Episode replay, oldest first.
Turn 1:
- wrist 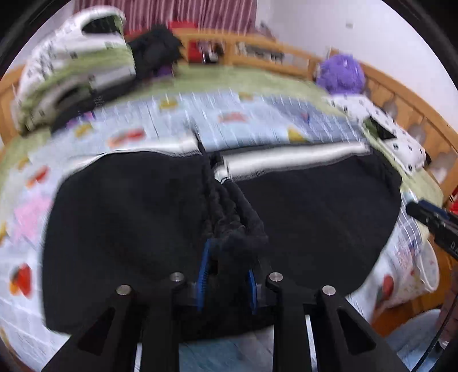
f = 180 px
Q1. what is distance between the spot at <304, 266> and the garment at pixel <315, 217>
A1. The garment at pixel <315, 217> lies at a distance from the spot at <304, 266> of about 7.5 cm.

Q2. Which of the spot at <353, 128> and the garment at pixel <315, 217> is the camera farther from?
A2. Out of the spot at <353, 128> and the garment at pixel <315, 217>, the one further from the camera is the spot at <353, 128>.

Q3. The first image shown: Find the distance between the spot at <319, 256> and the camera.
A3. Relative to the camera, the spot at <319, 256> sits at a depth of 18.6 cm.

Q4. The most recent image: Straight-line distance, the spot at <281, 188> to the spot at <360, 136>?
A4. Measured point to point, the spot at <281, 188> and the spot at <360, 136> are 44.9 cm apart.

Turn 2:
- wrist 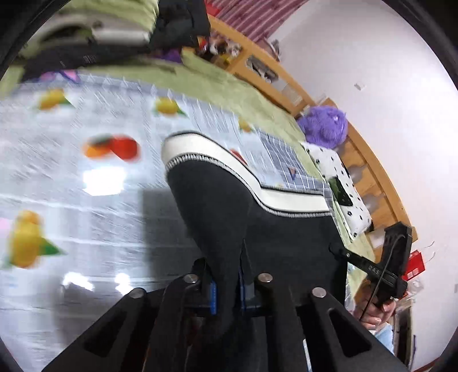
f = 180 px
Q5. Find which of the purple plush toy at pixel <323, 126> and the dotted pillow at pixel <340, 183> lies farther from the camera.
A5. Depth comparison of the purple plush toy at pixel <323, 126> and the dotted pillow at pixel <340, 183>: the farther is the purple plush toy.

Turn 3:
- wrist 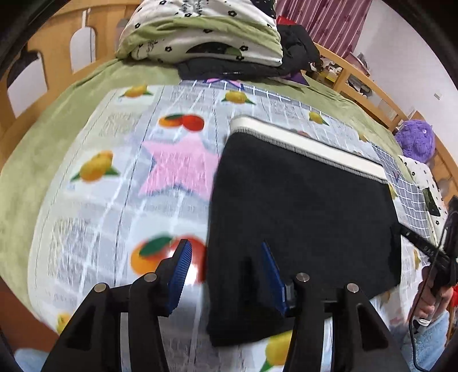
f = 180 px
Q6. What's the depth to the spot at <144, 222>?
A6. The distance from the camera to the spot at <144, 222> is 17.8 cm.

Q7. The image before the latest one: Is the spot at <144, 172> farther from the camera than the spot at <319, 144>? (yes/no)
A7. No

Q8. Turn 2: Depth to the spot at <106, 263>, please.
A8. Along the camera's viewing axis, the spot at <106, 263> is 13.8 cm out.

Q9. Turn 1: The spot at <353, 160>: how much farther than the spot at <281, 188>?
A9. Compared with the spot at <281, 188>, the spot at <353, 160> is farther from the lens by 6.0 cm.

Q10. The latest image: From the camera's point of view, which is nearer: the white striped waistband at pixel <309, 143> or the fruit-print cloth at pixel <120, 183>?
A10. Of the white striped waistband at pixel <309, 143> and the fruit-print cloth at pixel <120, 183>, nearest the camera position is the fruit-print cloth.

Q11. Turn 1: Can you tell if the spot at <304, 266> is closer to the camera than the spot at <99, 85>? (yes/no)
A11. Yes

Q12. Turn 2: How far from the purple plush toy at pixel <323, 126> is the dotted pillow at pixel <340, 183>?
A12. Measured point to point, the dotted pillow at pixel <340, 183> and the purple plush toy at pixel <323, 126> are 47.5 cm apart.

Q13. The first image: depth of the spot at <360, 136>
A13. From where the picture was taken, the spot at <360, 136> is about 42.8 cm away.

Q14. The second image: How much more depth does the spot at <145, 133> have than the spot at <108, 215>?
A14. Subtracting the depth of the spot at <108, 215> from that of the spot at <145, 133> gives 9.0 cm.

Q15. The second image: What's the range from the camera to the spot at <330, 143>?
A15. The camera sees the spot at <330, 143> at a depth of 106.1 cm.

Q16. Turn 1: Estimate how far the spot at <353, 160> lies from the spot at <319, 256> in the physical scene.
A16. Taking depth into account, the spot at <319, 256> and the spot at <353, 160> are 25.6 cm apart.

